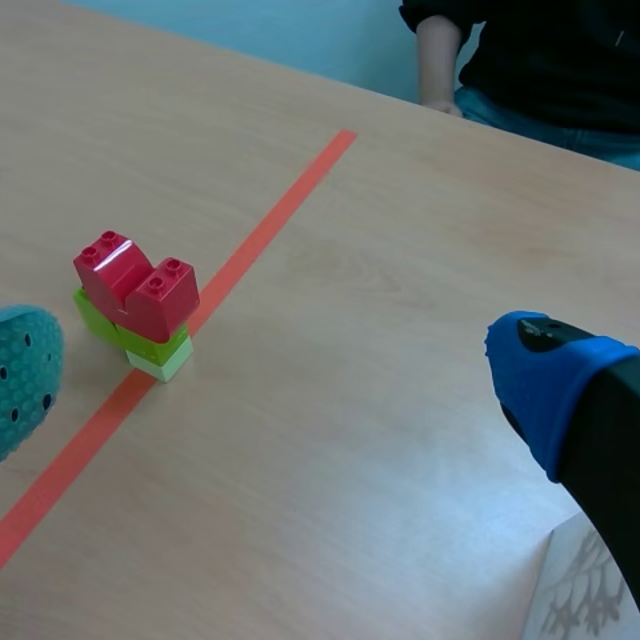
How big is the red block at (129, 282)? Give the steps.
Real span ≈ 7.4 cm
Edges: (76, 257), (191, 312)
Apparent span = sqrt((191 - 76)^2 + (312 - 257)^2) = 127 px
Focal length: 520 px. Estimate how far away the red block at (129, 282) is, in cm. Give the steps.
Depth = focal length * real span / apparent span = 520 * 7.4 / 127 = 30.3 cm
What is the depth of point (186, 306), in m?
0.32
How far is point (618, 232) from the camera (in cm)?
49.7
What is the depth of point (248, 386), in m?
0.37
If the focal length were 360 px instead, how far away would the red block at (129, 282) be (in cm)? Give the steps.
Depth = focal length * real span / apparent span = 360 * 7.4 / 127 = 21.0 cm
